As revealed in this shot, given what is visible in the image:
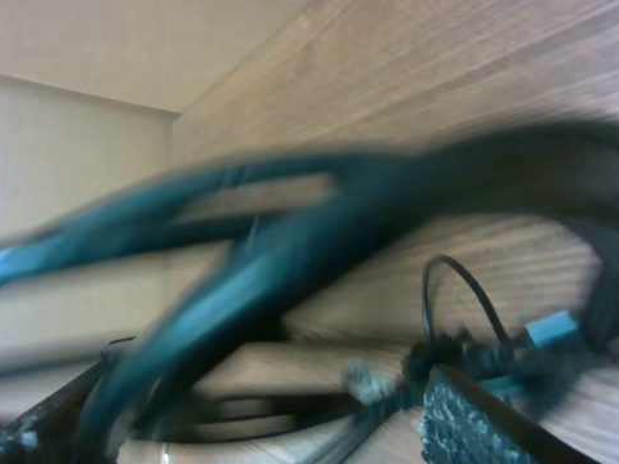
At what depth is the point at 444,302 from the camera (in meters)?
0.344

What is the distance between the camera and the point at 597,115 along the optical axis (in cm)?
26.4

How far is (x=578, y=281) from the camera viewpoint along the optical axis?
10.59 inches

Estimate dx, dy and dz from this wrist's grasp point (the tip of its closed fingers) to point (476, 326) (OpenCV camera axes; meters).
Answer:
(0.131, 0.037, 0.227)

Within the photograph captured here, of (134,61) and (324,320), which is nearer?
(324,320)

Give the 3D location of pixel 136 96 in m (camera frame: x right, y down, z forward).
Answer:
(-0.327, -0.256, 0.765)

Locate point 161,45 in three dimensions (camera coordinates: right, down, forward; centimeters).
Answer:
(-21.6, -27.2, 59.4)

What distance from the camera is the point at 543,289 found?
0.285 m

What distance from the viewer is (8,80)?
71.8 cm

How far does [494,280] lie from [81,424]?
298 millimetres

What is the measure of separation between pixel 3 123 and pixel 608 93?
86.4cm

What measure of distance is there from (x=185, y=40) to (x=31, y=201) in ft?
1.399

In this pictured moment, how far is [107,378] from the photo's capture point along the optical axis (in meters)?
0.080

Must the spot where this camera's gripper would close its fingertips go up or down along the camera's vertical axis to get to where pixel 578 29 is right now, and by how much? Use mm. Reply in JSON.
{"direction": "up", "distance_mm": 164}

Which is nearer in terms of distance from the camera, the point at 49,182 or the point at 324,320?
the point at 324,320

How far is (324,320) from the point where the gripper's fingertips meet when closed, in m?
0.375

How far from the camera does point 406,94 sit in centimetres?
38.3

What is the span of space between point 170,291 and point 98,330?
16.0 centimetres

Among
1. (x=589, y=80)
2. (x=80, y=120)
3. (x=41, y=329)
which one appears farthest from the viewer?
(x=80, y=120)

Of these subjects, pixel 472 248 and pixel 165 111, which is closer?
pixel 472 248

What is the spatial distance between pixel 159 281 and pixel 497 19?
0.765 m

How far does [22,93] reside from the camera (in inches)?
28.79

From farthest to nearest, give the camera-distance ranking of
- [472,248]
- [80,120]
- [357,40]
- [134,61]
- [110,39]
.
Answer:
[80,120], [134,61], [110,39], [357,40], [472,248]

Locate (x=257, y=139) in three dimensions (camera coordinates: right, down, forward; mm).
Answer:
(-76, -133, 599)

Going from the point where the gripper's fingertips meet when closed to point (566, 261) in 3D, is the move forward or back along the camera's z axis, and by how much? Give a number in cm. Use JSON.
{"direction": "forward", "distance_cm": 18.0}

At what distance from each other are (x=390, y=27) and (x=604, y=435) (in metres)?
0.360

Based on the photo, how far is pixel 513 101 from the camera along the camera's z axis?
1.002ft
